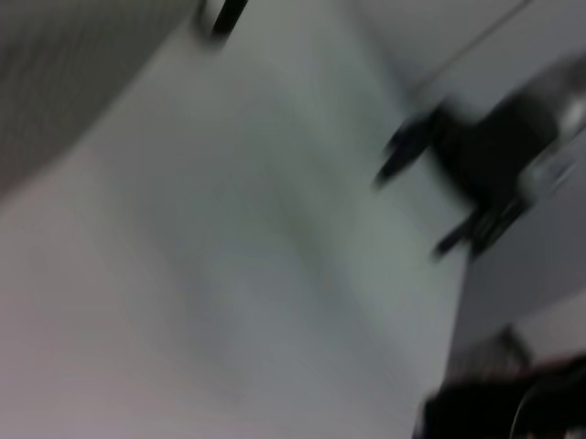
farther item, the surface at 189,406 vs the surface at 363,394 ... the surface at 363,394
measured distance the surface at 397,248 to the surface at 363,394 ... 22.7 centimeters
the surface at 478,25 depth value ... 77.9 centimeters
